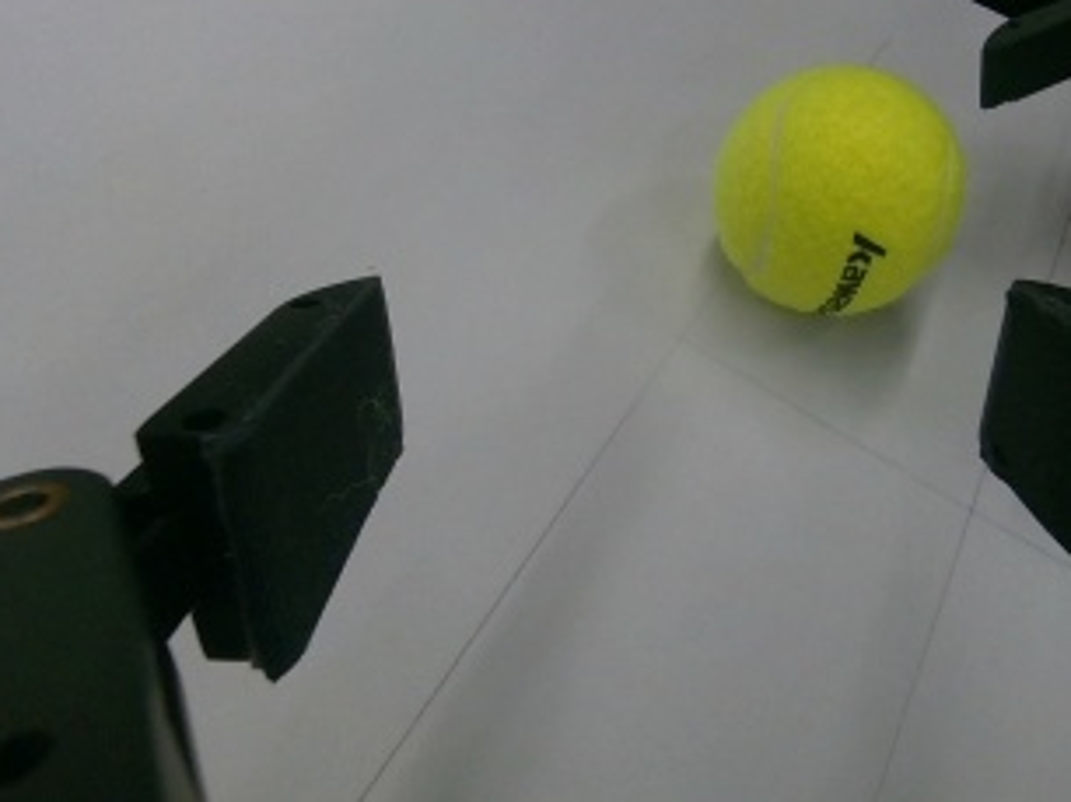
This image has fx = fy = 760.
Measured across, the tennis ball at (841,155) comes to 6cm.
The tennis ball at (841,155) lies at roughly 18cm from the camera.
